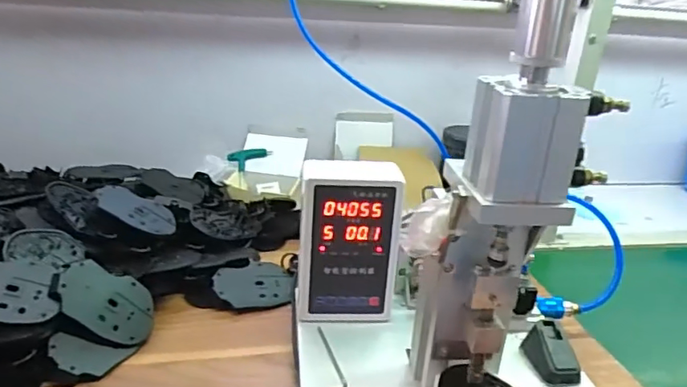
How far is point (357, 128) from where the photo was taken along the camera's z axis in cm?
114.3

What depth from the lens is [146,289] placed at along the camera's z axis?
0.648 m

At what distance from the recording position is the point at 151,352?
2.018 ft

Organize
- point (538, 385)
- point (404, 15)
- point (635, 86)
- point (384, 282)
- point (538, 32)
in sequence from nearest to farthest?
point (538, 32) < point (538, 385) < point (384, 282) < point (404, 15) < point (635, 86)

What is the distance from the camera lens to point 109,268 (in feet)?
2.101

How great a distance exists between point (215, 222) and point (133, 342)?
23.9 cm

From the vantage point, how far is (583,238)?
3.324 feet

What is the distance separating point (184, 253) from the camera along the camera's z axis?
2.420 feet

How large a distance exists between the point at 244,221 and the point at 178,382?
311mm

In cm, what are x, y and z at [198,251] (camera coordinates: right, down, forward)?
(-19.7, 7.9, 75.5)

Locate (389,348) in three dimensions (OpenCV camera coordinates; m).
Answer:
(0.051, 0.171, 0.611)

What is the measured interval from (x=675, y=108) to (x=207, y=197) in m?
1.071

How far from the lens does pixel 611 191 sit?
4.173ft

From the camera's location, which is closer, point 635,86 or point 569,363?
point 569,363

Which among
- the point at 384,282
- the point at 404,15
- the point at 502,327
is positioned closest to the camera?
the point at 502,327

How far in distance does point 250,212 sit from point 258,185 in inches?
6.42

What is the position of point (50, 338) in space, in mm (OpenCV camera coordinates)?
(-296, 146, 561)

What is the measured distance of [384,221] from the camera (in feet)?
2.005

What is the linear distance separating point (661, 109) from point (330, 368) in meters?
1.091

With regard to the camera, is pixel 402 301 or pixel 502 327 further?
pixel 402 301

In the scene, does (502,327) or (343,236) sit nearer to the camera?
(502,327)

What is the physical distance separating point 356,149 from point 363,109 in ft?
0.283

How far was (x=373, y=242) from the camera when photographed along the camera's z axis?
2.025 ft
